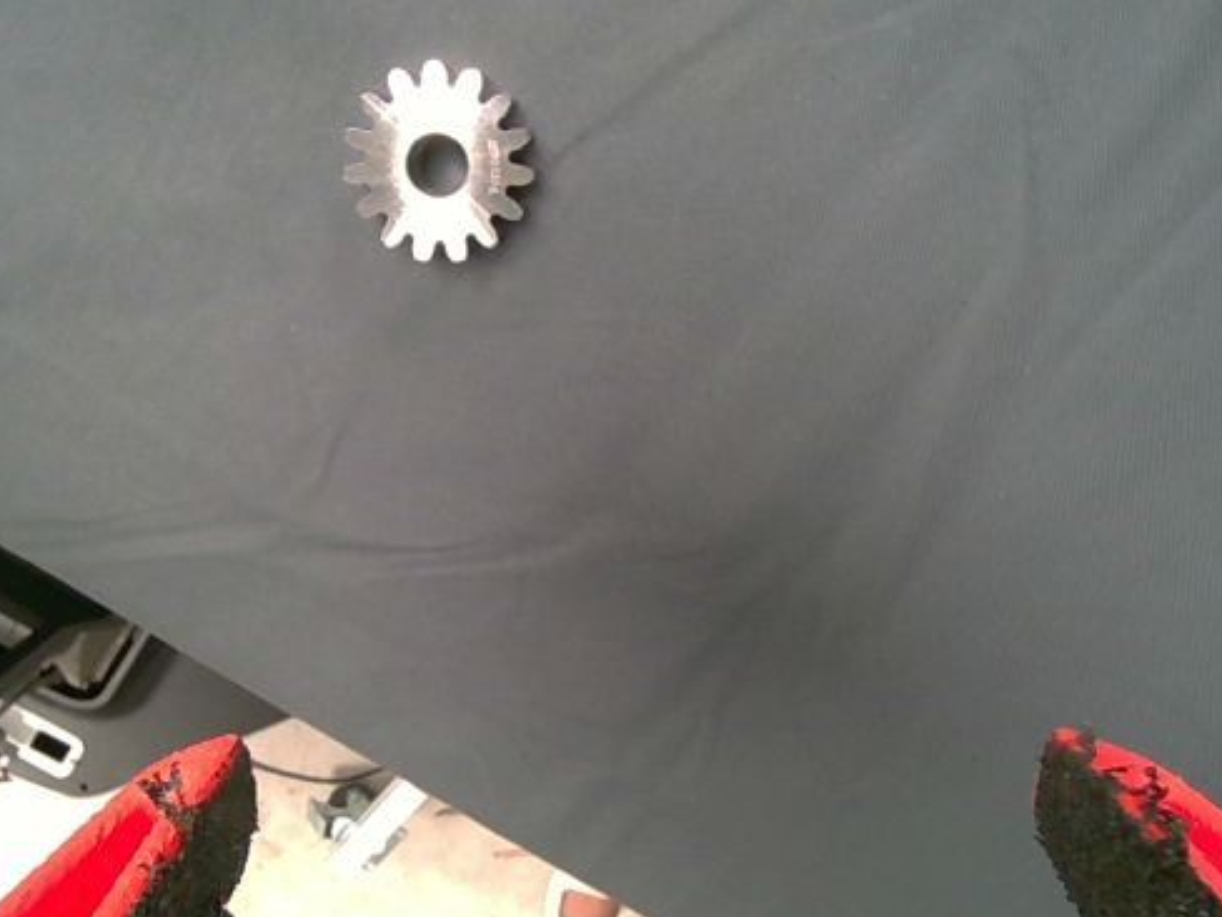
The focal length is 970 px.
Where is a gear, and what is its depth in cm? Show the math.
Location: (431, 108)
Endpoints: (438, 61), (438, 244)
Size in pixels = 244 - 61 = 183 px
Actual size ≈ 4.8 cm
Depth = focal length × actual size / size in pixels = 970 × 4.8 / 183 = 25.4 cm
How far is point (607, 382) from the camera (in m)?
0.301
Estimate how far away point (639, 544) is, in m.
0.324
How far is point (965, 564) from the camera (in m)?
0.325
